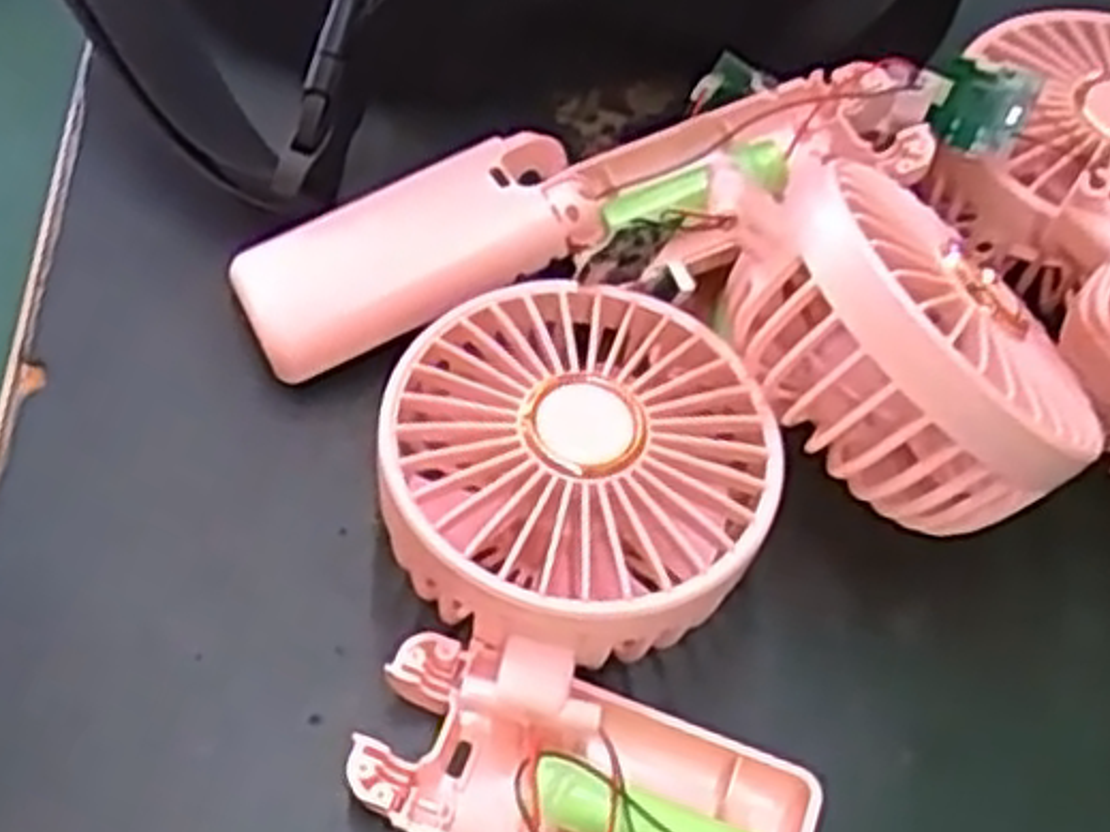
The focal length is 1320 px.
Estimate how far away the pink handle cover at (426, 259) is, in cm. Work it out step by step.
Edge pixels: (244, 317), (567, 163)
Real size ≈ 9.3 cm
Size in pixels = √((567 - 244)² + (317 - 163)²) = 358 px
Distance = focal length × real size / size in pixels = 1320 × 9.3 / 358 = 34.3 cm
